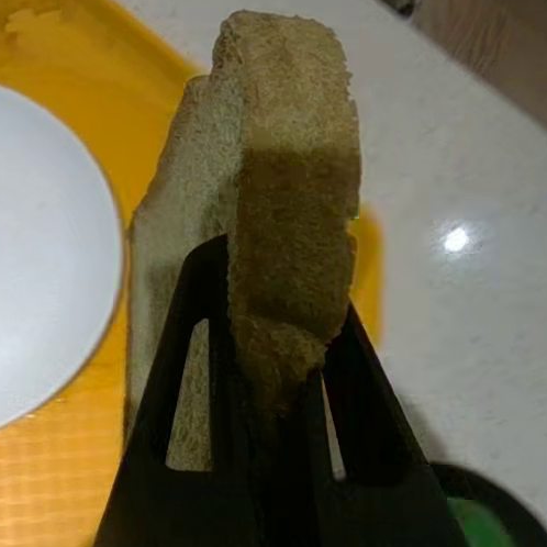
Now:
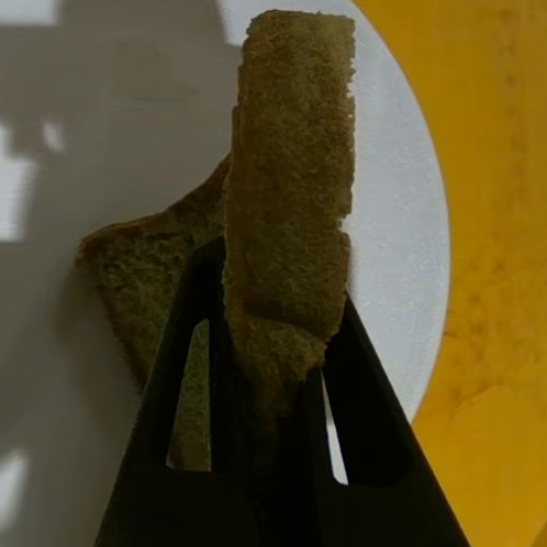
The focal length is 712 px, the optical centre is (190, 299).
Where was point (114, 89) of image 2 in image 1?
out of view
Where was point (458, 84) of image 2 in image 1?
[150, 171]
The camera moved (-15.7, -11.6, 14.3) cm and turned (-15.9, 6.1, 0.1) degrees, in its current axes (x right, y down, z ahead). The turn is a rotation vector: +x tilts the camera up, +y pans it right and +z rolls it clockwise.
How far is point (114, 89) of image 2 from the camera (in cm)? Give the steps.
Same point in image 1: out of view, so can't triangulate
Estimated depth ≈ 19.7 cm
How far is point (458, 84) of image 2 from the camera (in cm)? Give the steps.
Same point in image 1: (150, 171)
Lens distortion: small
With the camera's turn undone = (150, 171) rotated by (15.9, -6.1, -0.1) degrees = (65, -53)
Shift in x = 65 - 458 = -393 px
Pixels from centre = 65 - 190 = -125 px
Depth = (focal length × move right - pixels from centre × move ahead) / shift = (712 × (-15.7) - (-125) × 14.3) / (-393) = (-11178.4 - (-1787.5)) / (-393) = -9390.9 / (-393) = 23.9 cm
